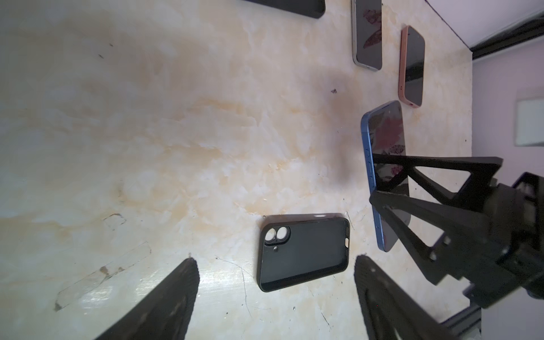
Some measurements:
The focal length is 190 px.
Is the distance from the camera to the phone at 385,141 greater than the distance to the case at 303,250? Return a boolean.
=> False
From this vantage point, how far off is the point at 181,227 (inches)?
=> 7.4
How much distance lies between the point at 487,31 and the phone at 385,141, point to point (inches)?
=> 28.8
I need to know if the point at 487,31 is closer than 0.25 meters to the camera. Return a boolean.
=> False
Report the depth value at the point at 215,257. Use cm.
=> 20.3
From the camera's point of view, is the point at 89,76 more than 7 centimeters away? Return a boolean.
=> True
